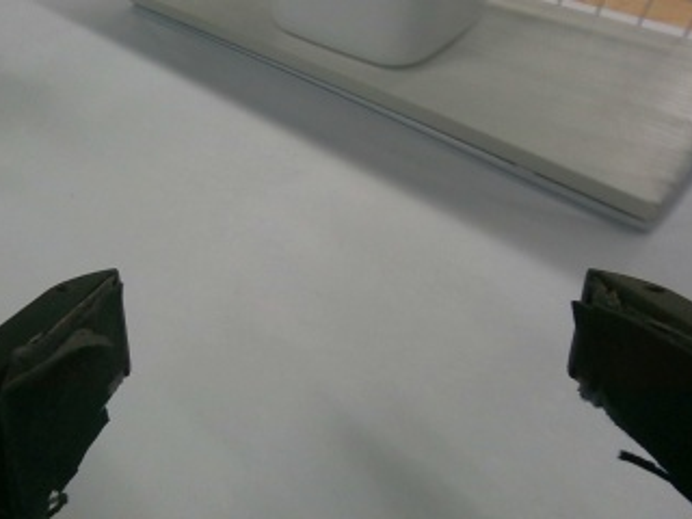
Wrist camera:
From this vantage point, how far off is the spot at (667, 422)? [metres] Answer in a sentence.
It's roughly 0.076 meters from the lens.
From where this photo was taken, how far away is the spot at (169, 72)? [metres] Answer in a sentence.
I'd say 0.303 meters.
in the picture how much farther away the spot at (362, 137) is than the spot at (424, 355)
[metres] Tell me briefly.
0.080 meters.
Of the spot at (269, 225) and the spot at (76, 396), which one is farther from the camera? Answer in a sentence.
The spot at (269, 225) lies farther out.
Depth to the spot at (619, 232), please. [metres] Answer in a sentence.
Its depth is about 0.217 meters.
